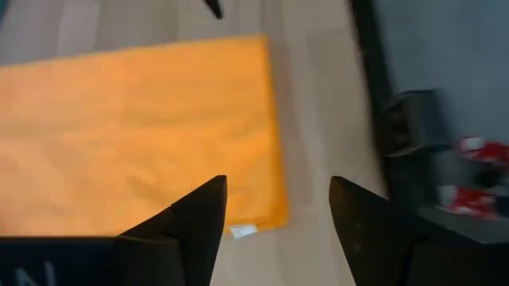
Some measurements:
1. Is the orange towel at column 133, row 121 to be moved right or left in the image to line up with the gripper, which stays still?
right
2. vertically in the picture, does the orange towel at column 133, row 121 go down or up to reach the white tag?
down
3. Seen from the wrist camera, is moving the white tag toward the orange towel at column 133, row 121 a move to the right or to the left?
left
